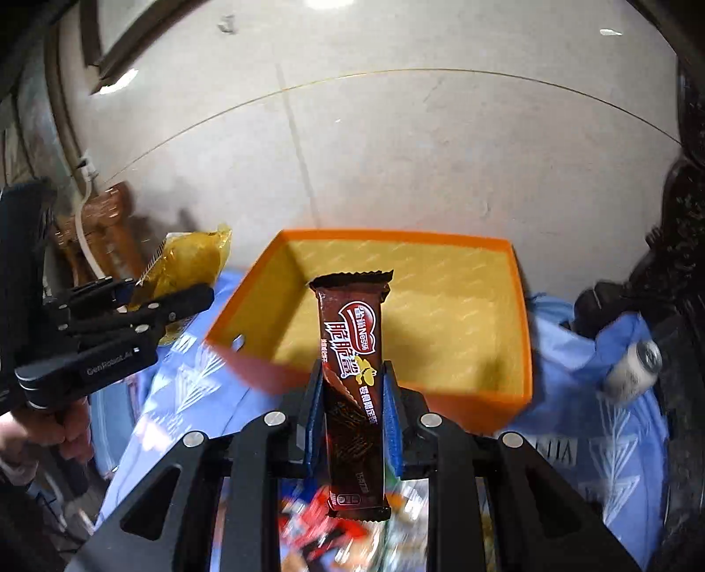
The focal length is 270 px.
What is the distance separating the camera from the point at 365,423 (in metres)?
0.107

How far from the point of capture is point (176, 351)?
0.423m

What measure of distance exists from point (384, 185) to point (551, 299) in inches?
11.79

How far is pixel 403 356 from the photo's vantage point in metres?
0.352

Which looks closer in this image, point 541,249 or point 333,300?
point 333,300

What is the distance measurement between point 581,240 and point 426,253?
0.230 meters

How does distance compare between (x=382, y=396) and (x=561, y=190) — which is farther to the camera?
(x=561, y=190)

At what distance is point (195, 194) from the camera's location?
40.8 centimetres

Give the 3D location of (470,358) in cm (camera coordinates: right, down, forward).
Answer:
(15.4, 7.8, 33.1)

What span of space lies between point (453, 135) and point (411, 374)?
29.1cm

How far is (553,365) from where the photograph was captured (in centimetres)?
27.3

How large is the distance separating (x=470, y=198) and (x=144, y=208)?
666mm

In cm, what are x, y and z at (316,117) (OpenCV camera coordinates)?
(-4.5, -21.8, 27.1)

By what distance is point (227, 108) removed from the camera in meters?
0.276

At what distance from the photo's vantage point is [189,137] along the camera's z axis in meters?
0.320

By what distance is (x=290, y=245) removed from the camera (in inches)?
16.57

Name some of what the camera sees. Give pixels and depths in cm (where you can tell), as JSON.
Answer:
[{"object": "open orange cardboard box", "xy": [524, 317], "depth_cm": 22.5}, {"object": "blue-clothed desk", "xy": [617, 417]}]

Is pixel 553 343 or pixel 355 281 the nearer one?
pixel 355 281
